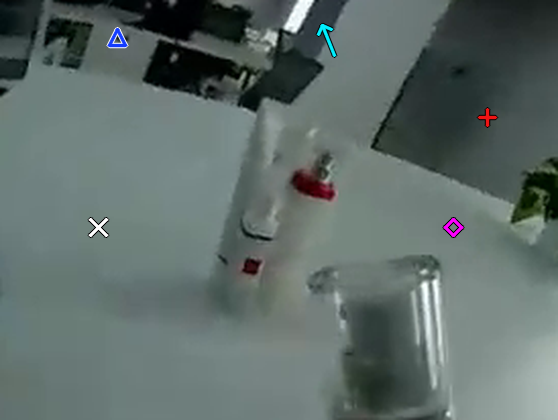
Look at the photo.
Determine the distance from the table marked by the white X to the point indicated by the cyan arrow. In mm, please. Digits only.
2757
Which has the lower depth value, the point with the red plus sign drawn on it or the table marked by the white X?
table marked by the white X
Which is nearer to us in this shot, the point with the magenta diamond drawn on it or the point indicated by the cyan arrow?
point with the magenta diamond drawn on it
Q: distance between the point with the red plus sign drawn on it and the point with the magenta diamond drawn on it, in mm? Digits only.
2423
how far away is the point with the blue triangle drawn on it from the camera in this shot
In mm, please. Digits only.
2088
